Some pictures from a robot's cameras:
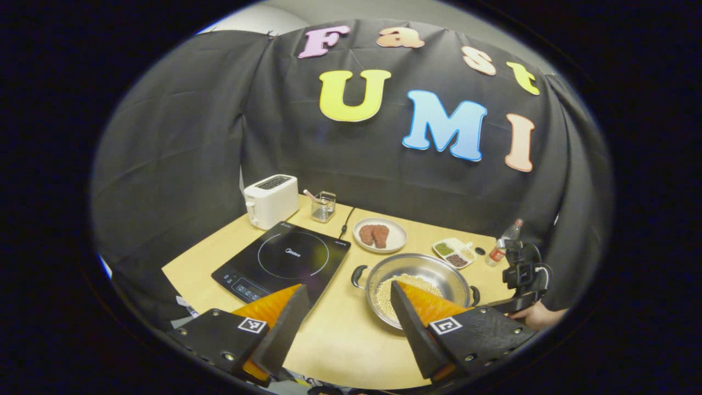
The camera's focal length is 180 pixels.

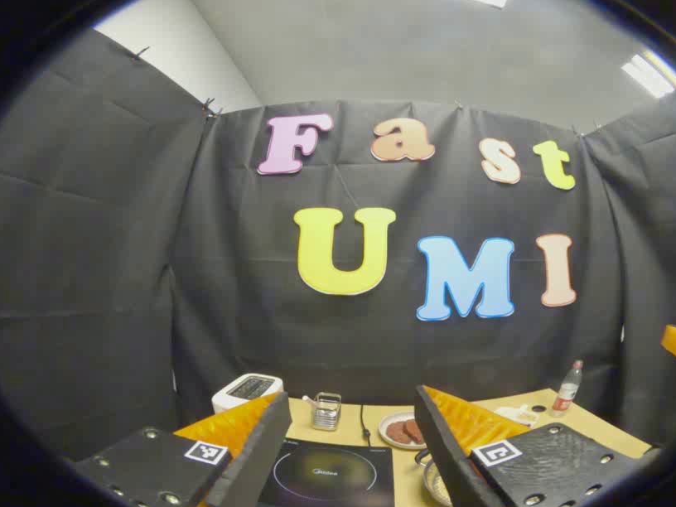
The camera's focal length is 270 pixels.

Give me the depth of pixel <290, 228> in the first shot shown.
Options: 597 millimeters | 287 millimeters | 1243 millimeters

597 millimeters

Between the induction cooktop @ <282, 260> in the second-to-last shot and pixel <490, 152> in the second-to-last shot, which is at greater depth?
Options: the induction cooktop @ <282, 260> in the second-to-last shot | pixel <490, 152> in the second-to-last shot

pixel <490, 152> in the second-to-last shot

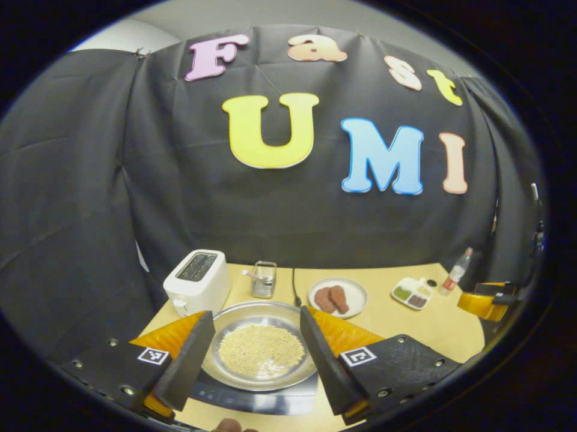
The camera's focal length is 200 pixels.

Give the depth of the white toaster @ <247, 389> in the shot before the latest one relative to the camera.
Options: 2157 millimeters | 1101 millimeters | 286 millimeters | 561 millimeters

561 millimeters

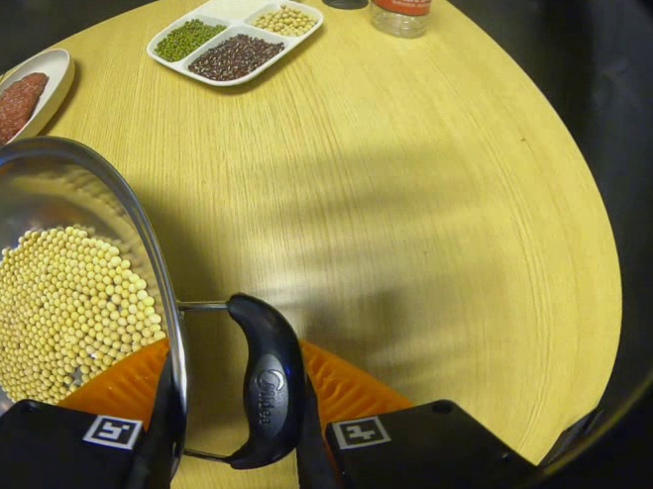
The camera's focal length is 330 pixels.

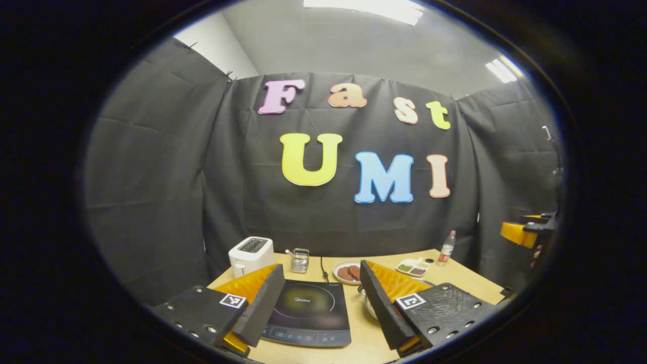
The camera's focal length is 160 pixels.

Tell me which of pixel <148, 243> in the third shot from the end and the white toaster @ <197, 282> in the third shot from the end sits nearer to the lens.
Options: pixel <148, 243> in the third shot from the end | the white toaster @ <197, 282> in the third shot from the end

the white toaster @ <197, 282> in the third shot from the end

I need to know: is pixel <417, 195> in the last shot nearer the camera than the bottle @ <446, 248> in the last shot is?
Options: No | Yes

No

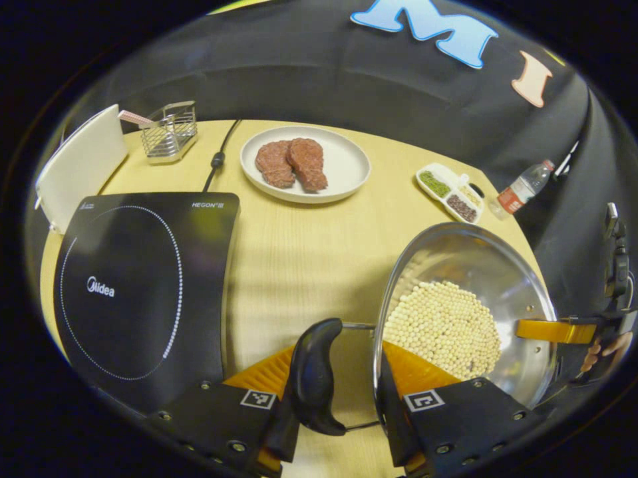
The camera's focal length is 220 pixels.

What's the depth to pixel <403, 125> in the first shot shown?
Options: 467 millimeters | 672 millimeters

672 millimeters

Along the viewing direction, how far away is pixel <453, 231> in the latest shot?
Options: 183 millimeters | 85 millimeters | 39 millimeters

183 millimeters

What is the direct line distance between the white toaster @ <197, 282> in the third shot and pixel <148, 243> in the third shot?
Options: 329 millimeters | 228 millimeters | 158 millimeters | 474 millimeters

474 millimeters

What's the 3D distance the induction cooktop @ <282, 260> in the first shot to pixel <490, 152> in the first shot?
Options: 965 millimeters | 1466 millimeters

965 millimeters

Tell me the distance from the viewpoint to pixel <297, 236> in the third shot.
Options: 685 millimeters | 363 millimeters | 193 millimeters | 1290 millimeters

685 millimeters

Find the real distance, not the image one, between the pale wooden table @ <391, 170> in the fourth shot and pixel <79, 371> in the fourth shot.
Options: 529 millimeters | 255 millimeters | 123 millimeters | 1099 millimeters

255 millimeters

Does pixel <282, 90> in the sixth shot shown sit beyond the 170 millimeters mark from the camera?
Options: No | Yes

Yes

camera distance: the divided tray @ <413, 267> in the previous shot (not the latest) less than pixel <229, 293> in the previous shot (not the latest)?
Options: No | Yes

No

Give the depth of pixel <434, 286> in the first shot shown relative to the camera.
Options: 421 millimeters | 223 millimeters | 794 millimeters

421 millimeters

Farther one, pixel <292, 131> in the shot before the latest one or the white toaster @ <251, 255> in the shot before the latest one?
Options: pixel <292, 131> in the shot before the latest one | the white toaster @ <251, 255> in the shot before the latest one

pixel <292, 131> in the shot before the latest one

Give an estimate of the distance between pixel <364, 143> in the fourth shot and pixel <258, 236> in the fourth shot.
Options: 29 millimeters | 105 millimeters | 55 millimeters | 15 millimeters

105 millimeters

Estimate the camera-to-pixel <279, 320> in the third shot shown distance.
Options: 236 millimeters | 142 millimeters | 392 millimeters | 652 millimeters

392 millimeters

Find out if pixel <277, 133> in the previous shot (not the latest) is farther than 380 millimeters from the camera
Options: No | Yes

Yes

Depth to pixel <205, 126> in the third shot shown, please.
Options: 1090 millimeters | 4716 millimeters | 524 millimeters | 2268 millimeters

524 millimeters

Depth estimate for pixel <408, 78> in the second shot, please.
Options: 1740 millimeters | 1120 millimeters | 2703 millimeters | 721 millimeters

1740 millimeters

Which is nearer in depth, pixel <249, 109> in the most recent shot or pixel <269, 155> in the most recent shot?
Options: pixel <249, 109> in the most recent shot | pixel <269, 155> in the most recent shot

pixel <269, 155> in the most recent shot

